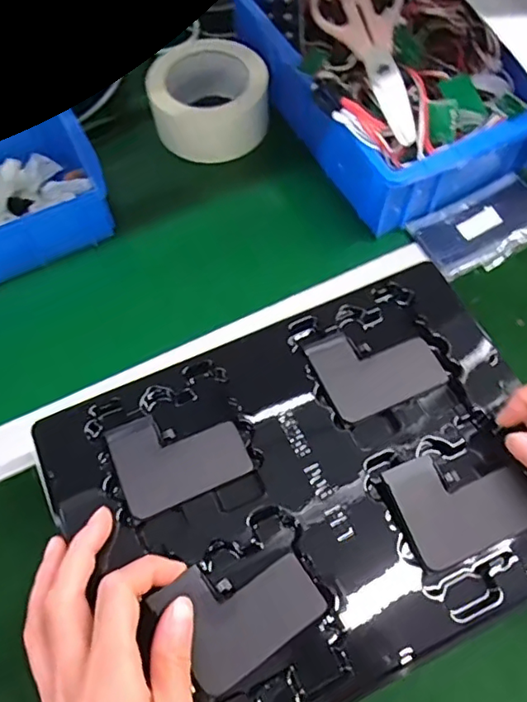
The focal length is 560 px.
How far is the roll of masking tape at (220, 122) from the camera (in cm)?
54.4
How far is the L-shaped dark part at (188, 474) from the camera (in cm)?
34.0
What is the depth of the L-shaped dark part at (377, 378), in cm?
36.3
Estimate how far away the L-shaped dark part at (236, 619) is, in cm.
29.5
